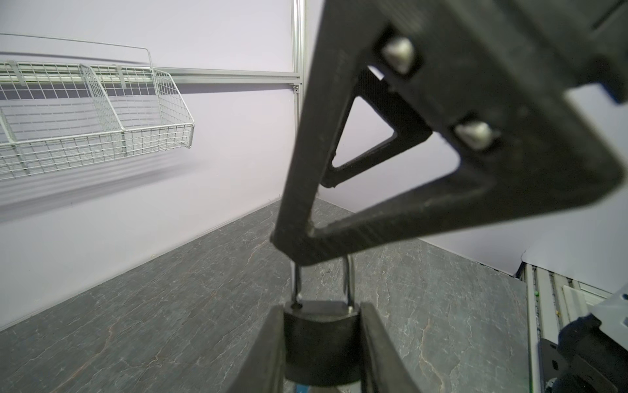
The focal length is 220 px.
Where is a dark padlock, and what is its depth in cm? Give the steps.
Pixel: (321, 324)
Opposite edges: (284, 322), (359, 320)
Size in pixels = sqrt((359 - 284)^2 + (322 - 320)^2) = 75 px
Physical size: about 2.8 cm
Depth = focal length * physical size / size in pixels = 220 * 2.8 / 75 = 8.2 cm
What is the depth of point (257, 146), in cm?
74.4
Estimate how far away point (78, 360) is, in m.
0.342
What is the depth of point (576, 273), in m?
0.494
